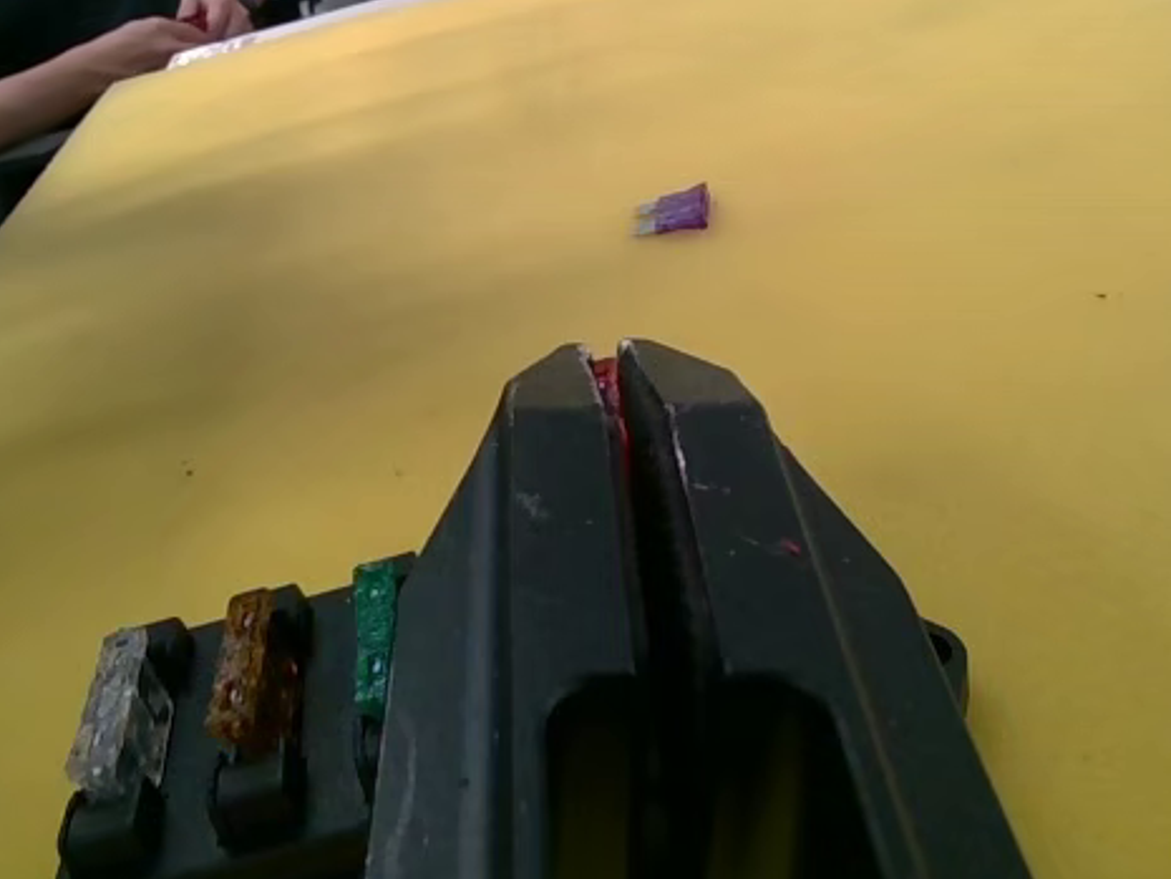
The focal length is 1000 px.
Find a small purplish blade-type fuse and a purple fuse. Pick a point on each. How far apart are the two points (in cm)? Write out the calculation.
Small purplish blade-type fuse: at (119, 749), depth ~ 10.5 cm
Purple fuse: at (678, 212), depth ~ 22.9 cm
Offset across the image ~ 10.4 cm
Depth offset = 22.9 - 10.5 = 12.4 cm
Distance = sqrt(offset across the image**2 + depth offset**2) = sqrt(10.4**2 + 12.4**2) = 16.2 cm
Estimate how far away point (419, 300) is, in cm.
22.5
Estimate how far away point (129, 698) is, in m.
0.111
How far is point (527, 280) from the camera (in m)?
0.222
